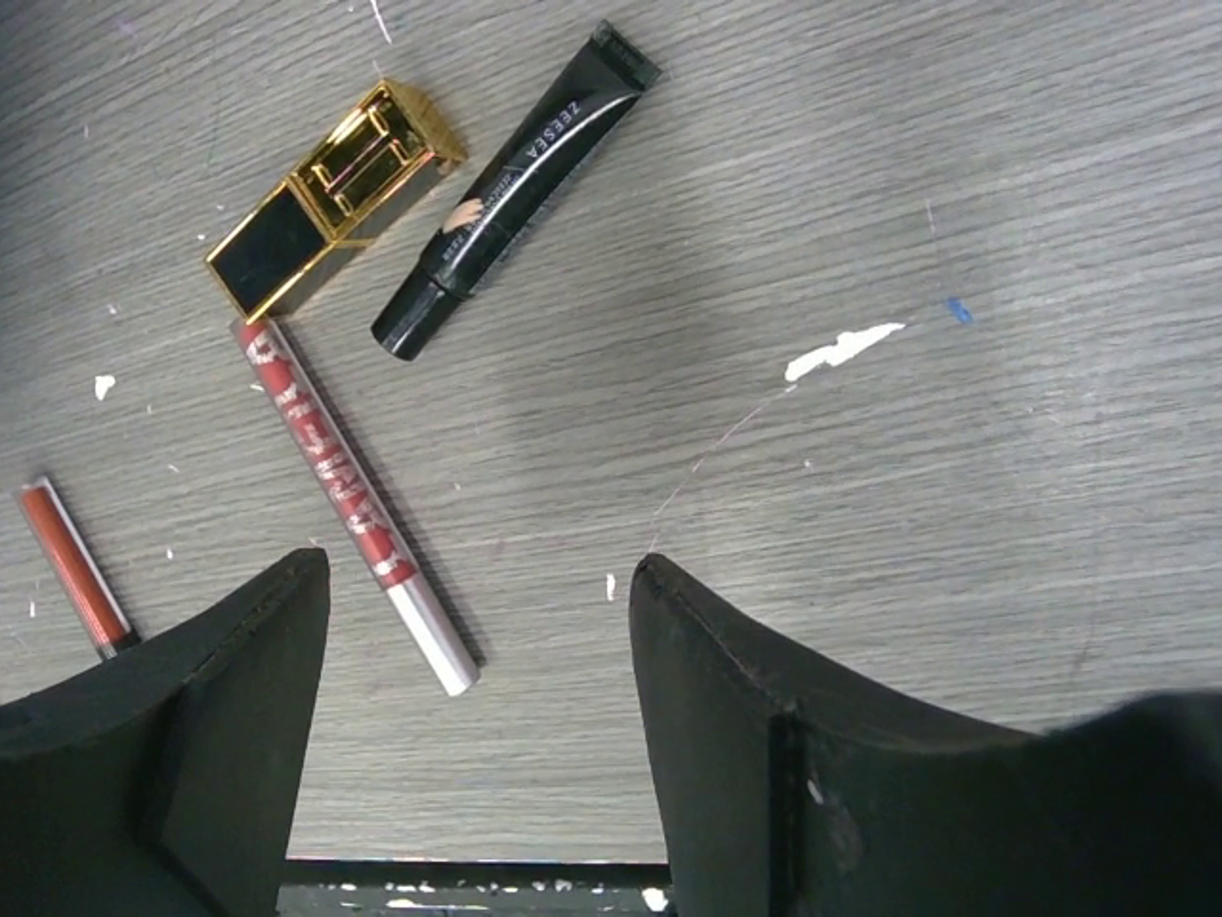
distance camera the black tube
Its depth is about 19.2 cm.
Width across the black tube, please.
Approximately 1.7 cm.
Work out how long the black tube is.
About 9.6 cm.
